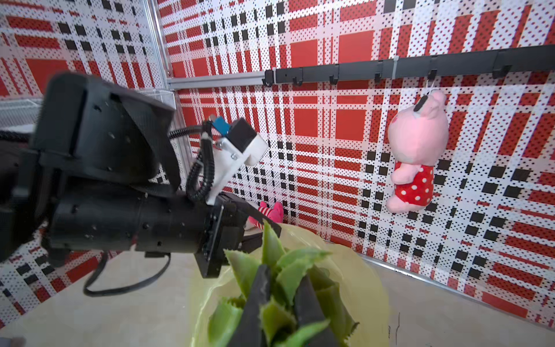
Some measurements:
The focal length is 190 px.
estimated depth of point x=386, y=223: 0.528 metres.
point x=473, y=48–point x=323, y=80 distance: 0.248 metres.
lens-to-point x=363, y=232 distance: 0.575 metres.
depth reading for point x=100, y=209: 0.147 metres.
